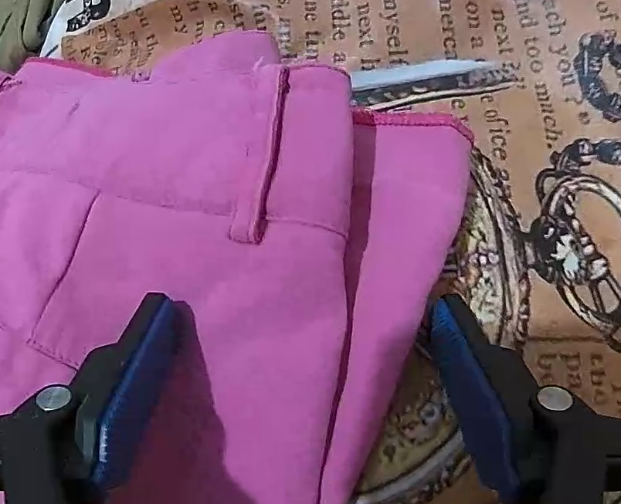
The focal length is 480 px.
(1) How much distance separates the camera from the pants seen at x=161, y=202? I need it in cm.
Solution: 12.8
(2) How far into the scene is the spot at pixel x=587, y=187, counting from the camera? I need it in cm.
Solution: 13.7
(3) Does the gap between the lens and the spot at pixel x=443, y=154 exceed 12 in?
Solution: nope
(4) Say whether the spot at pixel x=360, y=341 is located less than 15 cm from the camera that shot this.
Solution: yep
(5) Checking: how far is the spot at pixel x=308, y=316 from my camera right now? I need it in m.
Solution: 0.110
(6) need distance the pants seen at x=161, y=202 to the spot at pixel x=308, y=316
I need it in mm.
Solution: 53
